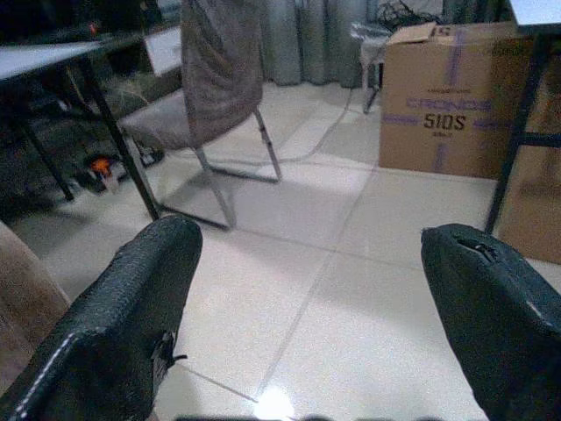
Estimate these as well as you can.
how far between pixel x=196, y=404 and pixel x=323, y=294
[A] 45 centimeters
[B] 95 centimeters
[A] 45 centimeters
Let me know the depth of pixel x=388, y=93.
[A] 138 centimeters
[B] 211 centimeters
[A] 138 centimeters
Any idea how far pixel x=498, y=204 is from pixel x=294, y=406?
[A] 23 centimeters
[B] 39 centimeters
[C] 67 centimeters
[C] 67 centimeters
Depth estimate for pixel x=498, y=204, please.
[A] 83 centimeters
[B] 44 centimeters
[A] 83 centimeters
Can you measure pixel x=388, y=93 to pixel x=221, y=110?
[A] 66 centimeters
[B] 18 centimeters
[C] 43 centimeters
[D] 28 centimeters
[A] 66 centimeters
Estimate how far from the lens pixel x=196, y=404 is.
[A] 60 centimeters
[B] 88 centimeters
[B] 88 centimeters
